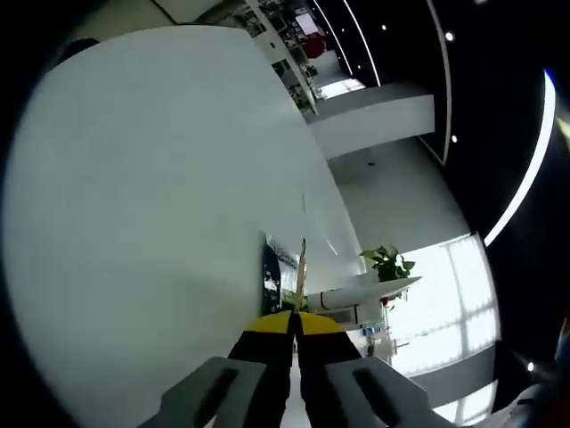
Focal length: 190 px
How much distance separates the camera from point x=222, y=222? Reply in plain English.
The range from the camera to point x=222, y=222 is 0.162 m.
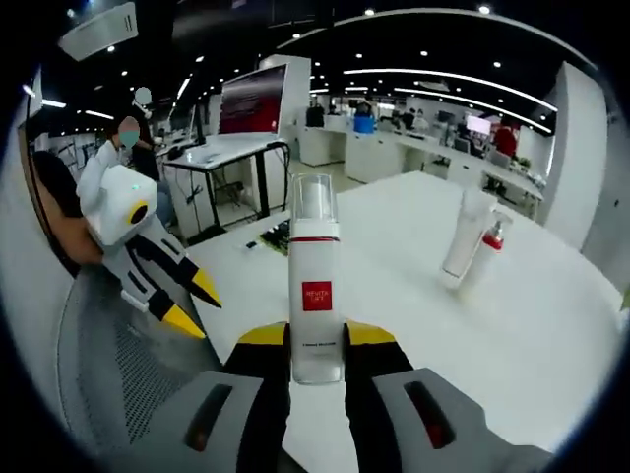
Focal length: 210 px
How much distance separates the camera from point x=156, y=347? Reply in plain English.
The range from the camera to point x=156, y=347 is 0.201 m.
